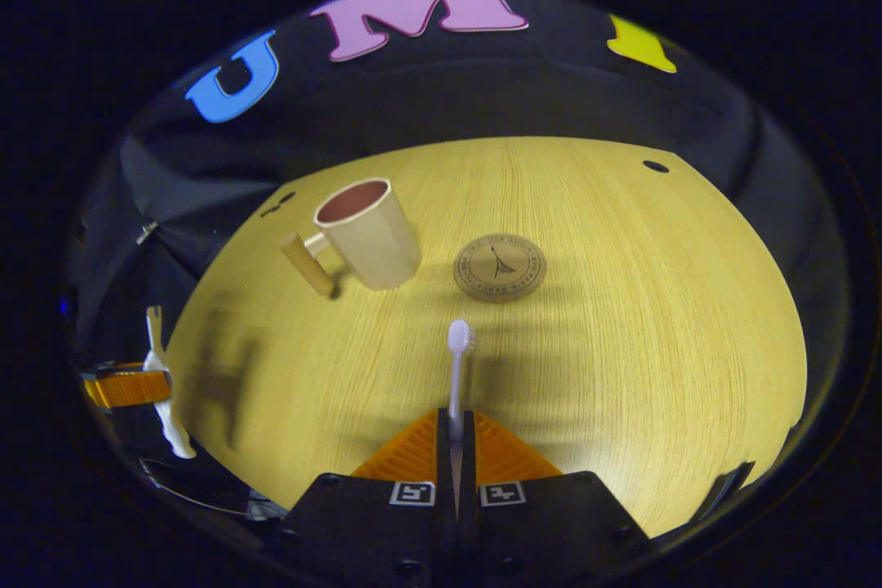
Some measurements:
[request] Tell me how wide the coaster is.
A) 90 mm
B) 23 mm
C) 45 mm
[reply] A
[request] The cup — depth?
A) 192 mm
B) 352 mm
[reply] A
[request] How much distance separates the camera from the coaster?
A) 125 mm
B) 250 mm
[reply] B
